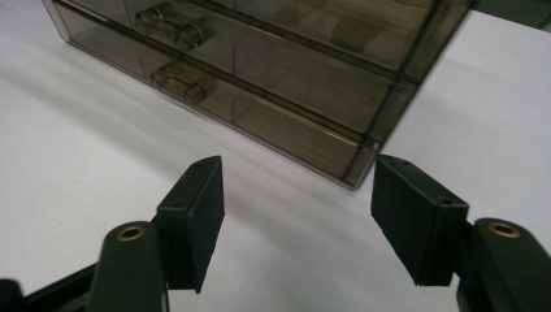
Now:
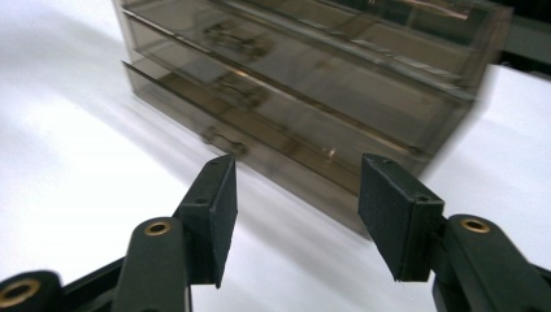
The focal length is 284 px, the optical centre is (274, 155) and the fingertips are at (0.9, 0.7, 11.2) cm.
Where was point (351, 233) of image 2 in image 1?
[332, 181]
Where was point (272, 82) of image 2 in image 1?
[220, 10]
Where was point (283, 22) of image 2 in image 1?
out of view
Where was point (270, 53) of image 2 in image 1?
out of view
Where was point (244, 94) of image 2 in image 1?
[182, 29]
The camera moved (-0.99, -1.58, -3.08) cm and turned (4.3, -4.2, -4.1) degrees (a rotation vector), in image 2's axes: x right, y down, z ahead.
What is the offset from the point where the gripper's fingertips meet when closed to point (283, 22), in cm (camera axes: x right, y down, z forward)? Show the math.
Same point in image 1: out of view, so can't triangulate
Depth ≈ 13.5 cm
Right of the camera = (x - centre x) × depth / focal length = (283 - 274) × 13.5 / 284 = 0.4 cm
Down from the camera = (y - centre y) × depth / focal length = (22 - 155) × 13.5 / 284 = -6.3 cm
Offset = (right, down, depth) - fingertips = (0.4, -6.3, 13.5) - (0.9, 0.7, 11.2) = (-0.5, -7.0, 2.3) cm
Would the fingertips close on that exact spot? no
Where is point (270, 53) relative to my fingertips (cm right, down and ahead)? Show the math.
Same point in image 1: out of view, so can't triangulate
Depth ≈ 14.8 cm
Right of the camera = (x - centre x) × depth / focal length = (270 - 274) × 14.8 / 284 = -0.2 cm
Down from the camera = (y - centre y) × depth / focal length = (53 - 155) × 14.8 / 284 = -5.3 cm
Offset = (right, down, depth) - fingertips = (-0.2, -5.3, 14.8) - (0.9, 0.7, 11.2) = (-1.1, -6.0, 3.6) cm
Would the fingertips close on that exact spot? no
